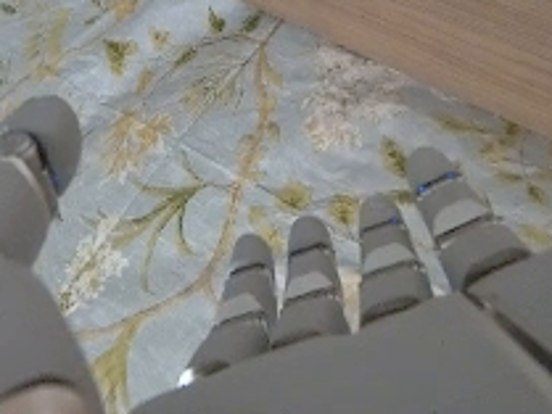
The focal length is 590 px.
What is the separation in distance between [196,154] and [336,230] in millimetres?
173

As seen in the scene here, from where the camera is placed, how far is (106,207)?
1.959 feet

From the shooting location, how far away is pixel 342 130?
21.67 inches

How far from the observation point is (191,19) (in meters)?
0.70

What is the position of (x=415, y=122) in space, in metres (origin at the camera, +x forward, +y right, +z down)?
(0.536, 0.120, -0.069)

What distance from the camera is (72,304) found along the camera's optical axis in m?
0.55

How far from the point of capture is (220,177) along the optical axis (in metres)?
0.56

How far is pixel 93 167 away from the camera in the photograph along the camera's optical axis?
2.080 feet

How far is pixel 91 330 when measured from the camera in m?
0.53

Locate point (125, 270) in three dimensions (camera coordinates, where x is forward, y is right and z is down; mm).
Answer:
(548, -146, 56)

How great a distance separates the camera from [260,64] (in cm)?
62.4

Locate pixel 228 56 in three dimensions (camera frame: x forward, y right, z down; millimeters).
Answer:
(644, -56, -153)

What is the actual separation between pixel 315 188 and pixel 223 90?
165 mm

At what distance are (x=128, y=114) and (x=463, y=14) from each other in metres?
0.37

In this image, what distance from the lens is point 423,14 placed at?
19.32 inches
